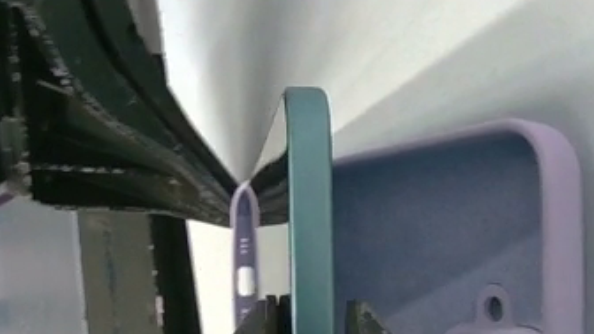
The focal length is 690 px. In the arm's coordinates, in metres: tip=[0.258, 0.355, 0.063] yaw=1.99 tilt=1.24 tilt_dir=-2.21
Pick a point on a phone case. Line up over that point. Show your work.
Phone case: pixel (448, 220)
Where the gripper would land: (479, 306)
Offset right in the image: about -0.010 m
Offset up in the image: about 0.023 m
Image right, in the arm's axes = (cos(yaw), sin(yaw)) = (cos(1.99), sin(1.99)) = (-0.407, 0.913)
Image up, in the arm's axes = (-sin(yaw), cos(yaw)) = (-0.913, -0.407)
Move = offset right * image right + offset up * image up = -0.010 * (-0.407, 0.913) + 0.023 * (-0.913, -0.407) = (-0.017, -0.018) m
Goal = tip + move = (0.258, 0.355) + (-0.017, -0.018) = (0.241, 0.337) m
Length of the move = sqrt((-0.017)^2 + (-0.018)^2) = 0.025 m
Already lined up (within 0.02 m)? 0.025 >= 0.02, so no
